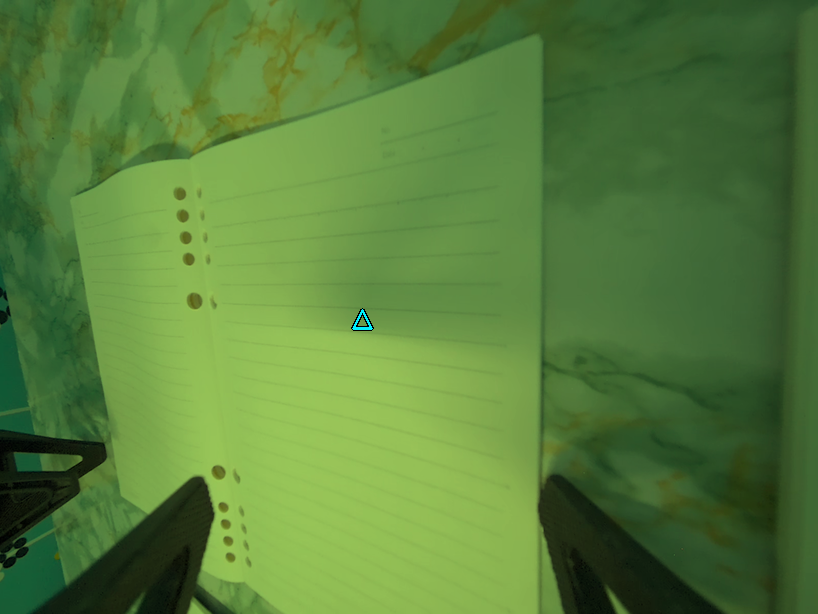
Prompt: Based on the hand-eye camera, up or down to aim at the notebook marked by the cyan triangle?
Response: up

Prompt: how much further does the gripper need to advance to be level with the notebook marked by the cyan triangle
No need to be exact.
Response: 4 cm

